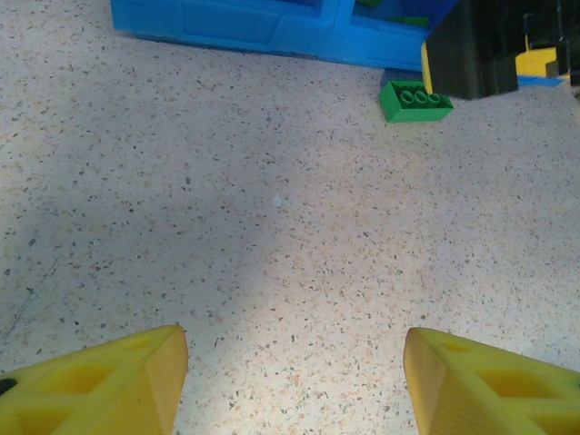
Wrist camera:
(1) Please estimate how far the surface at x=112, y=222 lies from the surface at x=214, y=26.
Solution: 14.8 centimeters
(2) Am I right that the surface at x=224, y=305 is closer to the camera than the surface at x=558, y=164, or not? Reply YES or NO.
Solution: YES
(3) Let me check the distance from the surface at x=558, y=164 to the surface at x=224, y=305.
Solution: 40.0 centimeters
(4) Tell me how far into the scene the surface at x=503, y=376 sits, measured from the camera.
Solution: 6.9 centimeters
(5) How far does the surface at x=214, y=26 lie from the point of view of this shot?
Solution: 24.2 centimeters
